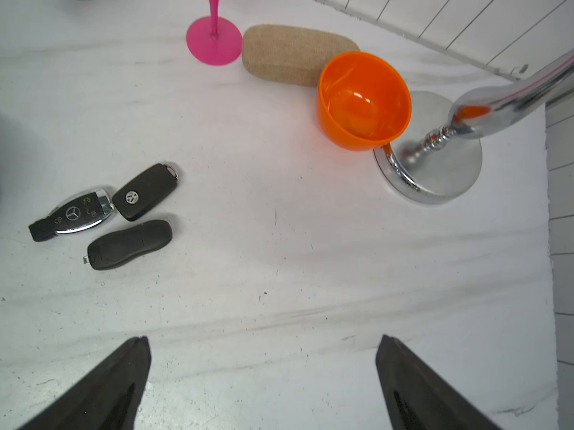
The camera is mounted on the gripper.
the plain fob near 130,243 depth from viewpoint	25.2 centimeters
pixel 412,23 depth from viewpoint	44.9 centimeters
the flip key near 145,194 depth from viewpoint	27.1 centimeters
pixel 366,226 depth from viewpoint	33.9 centimeters
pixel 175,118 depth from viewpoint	31.5 centimeters
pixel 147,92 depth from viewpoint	31.3 centimeters
